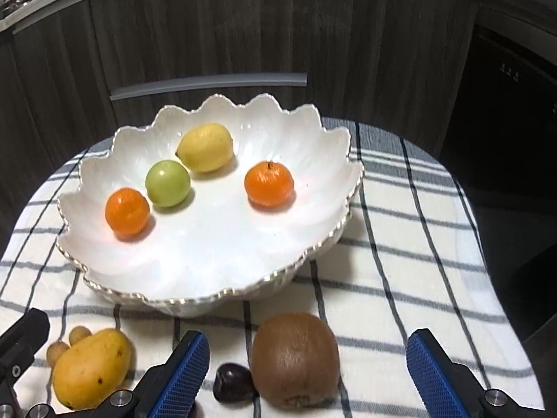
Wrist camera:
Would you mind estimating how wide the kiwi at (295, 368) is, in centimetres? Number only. 5.4
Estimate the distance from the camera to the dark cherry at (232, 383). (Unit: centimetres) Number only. 18.4
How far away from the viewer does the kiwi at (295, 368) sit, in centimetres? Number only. 17.0
